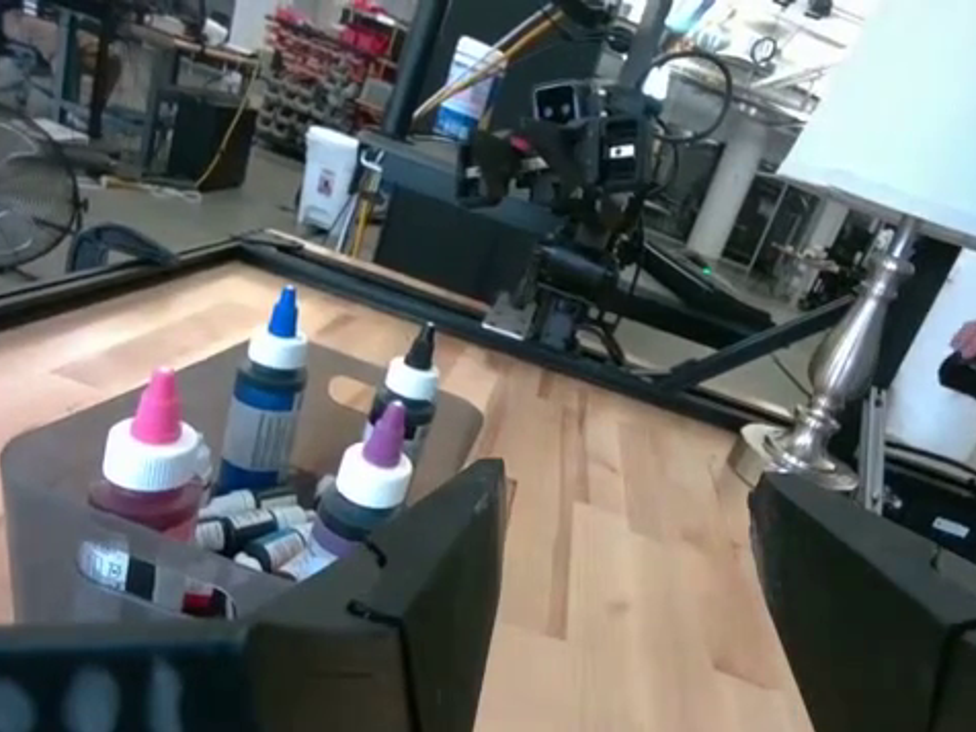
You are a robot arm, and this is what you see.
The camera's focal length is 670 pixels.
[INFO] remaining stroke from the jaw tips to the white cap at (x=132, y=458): 8 cm.
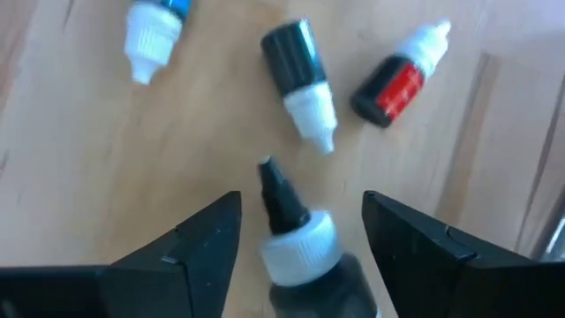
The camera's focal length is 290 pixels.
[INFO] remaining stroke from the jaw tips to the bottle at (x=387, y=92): 1 cm.
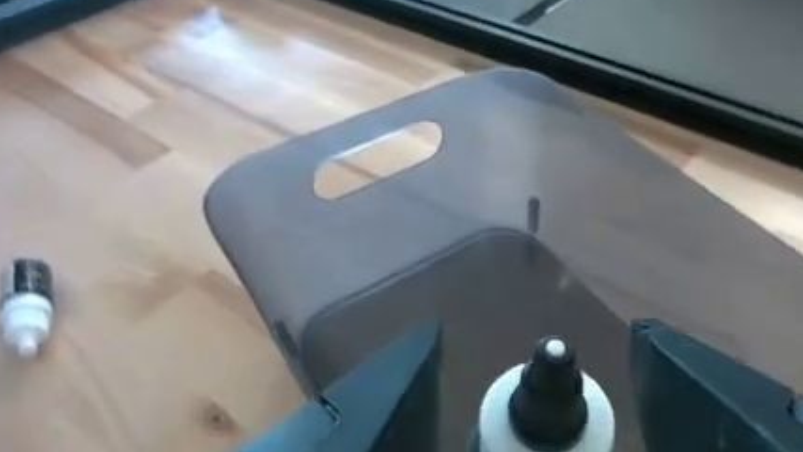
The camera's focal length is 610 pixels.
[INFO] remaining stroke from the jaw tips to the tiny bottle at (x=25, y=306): 13 cm.
